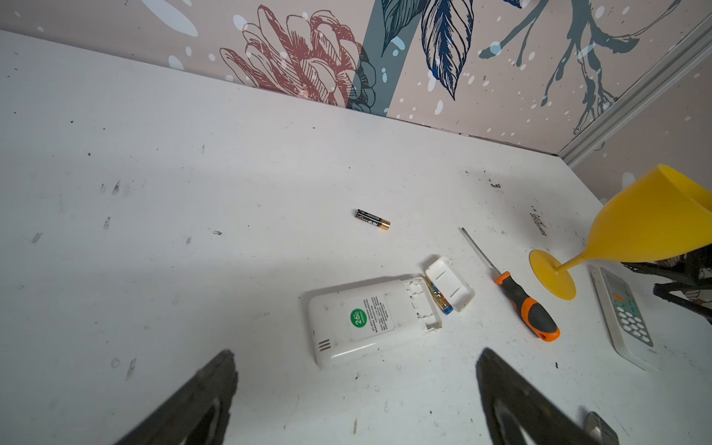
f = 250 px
Q1. Trimming the image upward from its lower edge, which of the goblet near column 651, row 227 or the screwdriver near column 527, row 312 is the first to be trimmed off?
A1. the screwdriver

Q2. Which side of the photo, top or bottom, should a crop start from so that the screwdriver near column 527, row 312 disappears before the goblet near column 651, row 227?
A2. bottom

Q3. If a robot asked for the leftmost of the goblet near column 651, row 227 and the screwdriver near column 527, row 312 picked the goblet near column 651, row 227, did it make a mistake?
A3. yes

Q4. If this photo were flipped left-to-right, would the goblet near column 651, row 227 be to the right or left of the open remote near column 362, row 319?
A4. left

Q5. Seen from the wrist camera, if the arm fetches the screwdriver near column 527, row 312 and brings it back to the gripper's starting point, is the trip out a move to the left?
A5. no

